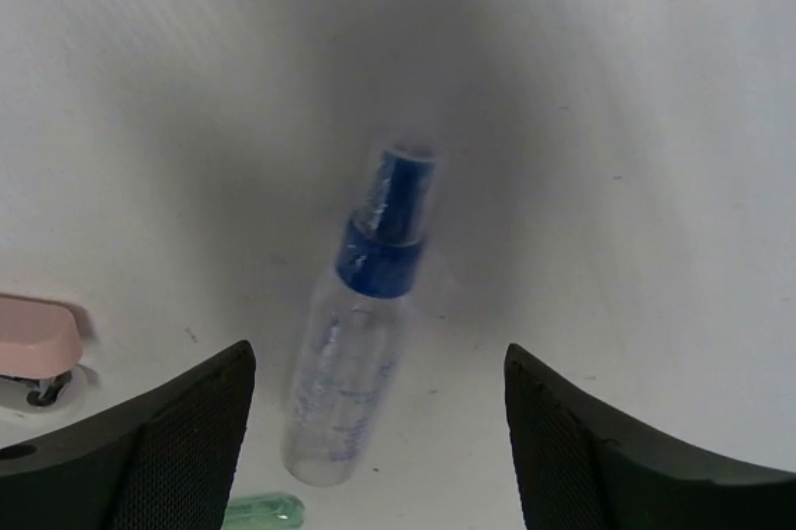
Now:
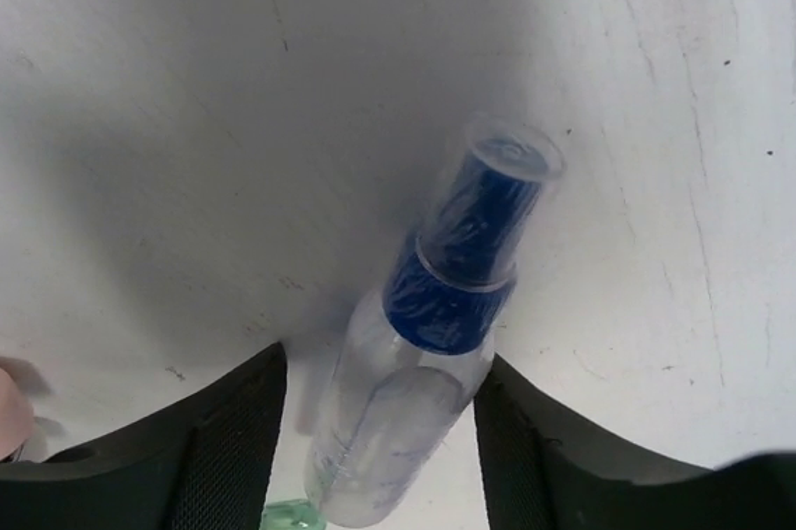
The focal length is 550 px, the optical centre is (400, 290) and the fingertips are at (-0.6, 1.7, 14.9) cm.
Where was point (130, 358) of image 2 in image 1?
[160, 316]
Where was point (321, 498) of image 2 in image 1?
[291, 466]
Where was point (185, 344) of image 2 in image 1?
[200, 307]
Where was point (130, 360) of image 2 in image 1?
[159, 318]
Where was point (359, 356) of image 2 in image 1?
[317, 313]
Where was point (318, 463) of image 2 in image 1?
[290, 433]
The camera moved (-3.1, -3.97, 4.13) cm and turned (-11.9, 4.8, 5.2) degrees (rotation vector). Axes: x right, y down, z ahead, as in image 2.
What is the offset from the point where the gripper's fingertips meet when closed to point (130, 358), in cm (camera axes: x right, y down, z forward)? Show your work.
Same point in image 1: (160, 316)
Lens distortion: small
Without the rotation = (160, 316) rotated by (11.9, -4.8, -5.2) degrees = (99, 225)
Disparity in y = 225 - 358 = -133 px
Pixels from centre = 225 - 290 = -65 px
Depth = (focal length × move down - pixels from centre × move ahead) / disparity = (550 × (-3.97) - (-65) × 4.13) / (-133) = (-2183.5 - (-268.45)) / (-133) = -1915.05 / (-133) = 14.4 cm
Right of the camera = (x - centre x) × depth / focal length = (130 - 400) × 14.4 / 550 = -7.1 cm
Down from the camera = (y - centre y) × depth / focal length = (358 - 290) × 14.4 / 550 = 1.8 cm
Offset = (right, down, depth) - fingertips = (-7.1, 1.8, 14.4) - (-0.6, 1.7, 14.9) = (-6.5, 0.1, -0.5) cm
Between the fingers? no
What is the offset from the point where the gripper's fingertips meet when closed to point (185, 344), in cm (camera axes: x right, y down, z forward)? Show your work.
Same point in image 1: (200, 307)
Lens distortion: small
Without the rotation = (200, 307) rotated by (11.9, -4.8, -5.2) degrees = (140, 212)
Disparity in y = 212 - 344 = -132 px
Pixels from centre = 212 - 290 = -78 px
Depth = (focal length × move down - pixels from centre × move ahead) / disparity = (550 × (-3.97) - (-78) × 4.13) / (-132) = (-2183.5 - (-322.14)) / (-132) = -1861.36 / (-132) = 14.1 cm
Right of the camera = (x - centre x) × depth / focal length = (185 - 400) × 14.1 / 550 = -5.5 cm
Down from the camera = (y - centre y) × depth / focal length = (344 - 290) × 14.1 / 550 = 1.4 cm
Offset = (right, down, depth) - fingertips = (-5.5, 1.4, 14.1) - (-0.6, 1.7, 14.9) = (-4.9, -0.3, -0.8) cm
Between the fingers? maybe
